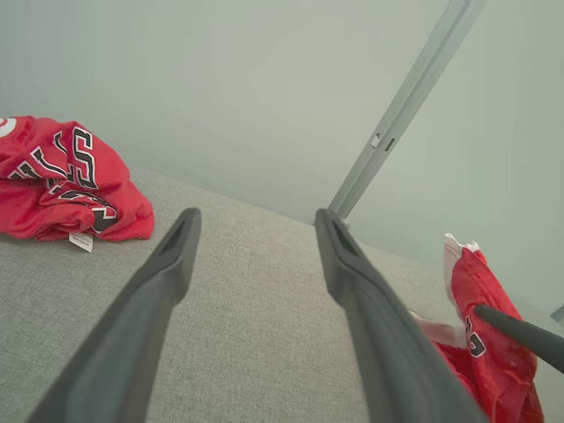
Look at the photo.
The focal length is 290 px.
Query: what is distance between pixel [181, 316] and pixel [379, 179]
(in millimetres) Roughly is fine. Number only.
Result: 633
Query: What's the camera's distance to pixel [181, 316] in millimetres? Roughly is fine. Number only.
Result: 244
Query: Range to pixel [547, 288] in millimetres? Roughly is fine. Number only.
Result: 1010
